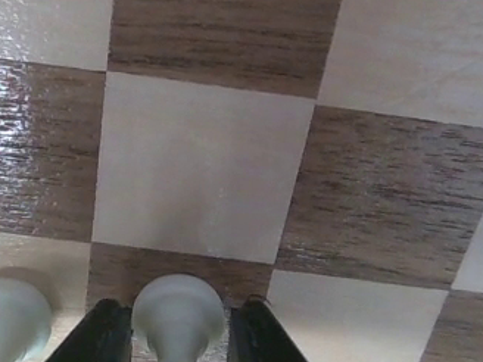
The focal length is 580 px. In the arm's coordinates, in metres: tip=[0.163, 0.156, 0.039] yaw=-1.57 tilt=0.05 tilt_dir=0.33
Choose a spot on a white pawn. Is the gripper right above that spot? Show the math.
White pawn: pixel (175, 311)
Where the gripper would land: (185, 334)
Offset right in the picture ≈ -0.001 m
Offset up in the picture ≈ 0.005 m
Picture right, in the arm's axes = (cos(yaw), sin(yaw)) = (cos(-1.57), sin(-1.57)) = (0.001, -1.000)
Picture up, in the arm's axes = (-sin(yaw), cos(yaw)) = (1.000, 0.001)
Move = offset right * picture right + offset up * picture up = -0.001 * (0.001, -1.000) + 0.005 * (1.000, 0.001) = (0.005, 0.001) m
Goal = tip + move = (0.163, 0.156) + (0.005, 0.001) = (0.168, 0.157) m
Length of the move = sqrt(0.005^2 + 0.001^2) = 0.005 m
Lined up (within 0.02 m)? 0.005 < 0.02, so yes
